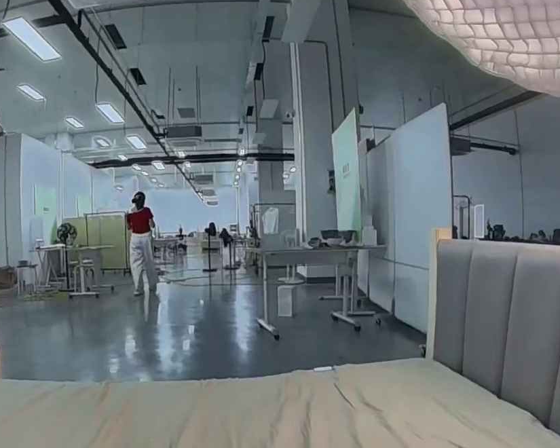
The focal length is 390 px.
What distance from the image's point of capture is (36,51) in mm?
4048

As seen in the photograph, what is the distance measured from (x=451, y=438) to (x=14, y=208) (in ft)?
23.948

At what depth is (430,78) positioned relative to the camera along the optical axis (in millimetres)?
7687

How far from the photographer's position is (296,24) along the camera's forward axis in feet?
14.603

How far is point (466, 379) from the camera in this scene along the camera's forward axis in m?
0.859

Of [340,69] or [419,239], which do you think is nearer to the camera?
[419,239]

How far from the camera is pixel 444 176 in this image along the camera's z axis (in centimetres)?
264.0

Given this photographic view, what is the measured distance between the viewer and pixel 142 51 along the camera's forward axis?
6822 millimetres

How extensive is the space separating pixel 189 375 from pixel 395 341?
162.3 centimetres

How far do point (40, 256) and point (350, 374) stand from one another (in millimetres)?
6441

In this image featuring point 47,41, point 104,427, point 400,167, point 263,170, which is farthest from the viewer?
point 263,170

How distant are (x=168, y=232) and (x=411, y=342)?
205.84 inches

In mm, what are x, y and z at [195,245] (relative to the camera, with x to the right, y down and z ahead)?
(-1520, 374, 6870)

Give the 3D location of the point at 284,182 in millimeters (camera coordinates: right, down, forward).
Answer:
(84, -780, 7315)

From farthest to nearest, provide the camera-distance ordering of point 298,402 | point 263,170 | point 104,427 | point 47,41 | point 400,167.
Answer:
1. point 263,170
2. point 47,41
3. point 400,167
4. point 298,402
5. point 104,427

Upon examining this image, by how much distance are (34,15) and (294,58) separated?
4082 millimetres

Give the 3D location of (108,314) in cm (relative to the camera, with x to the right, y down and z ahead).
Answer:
(-192.9, 99.0, 395.5)

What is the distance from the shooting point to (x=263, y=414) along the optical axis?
74.1cm

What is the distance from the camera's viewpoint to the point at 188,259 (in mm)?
6749

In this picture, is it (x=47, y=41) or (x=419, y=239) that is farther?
(x=47, y=41)

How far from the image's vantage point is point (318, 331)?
128.01 inches

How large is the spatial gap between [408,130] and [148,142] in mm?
5701
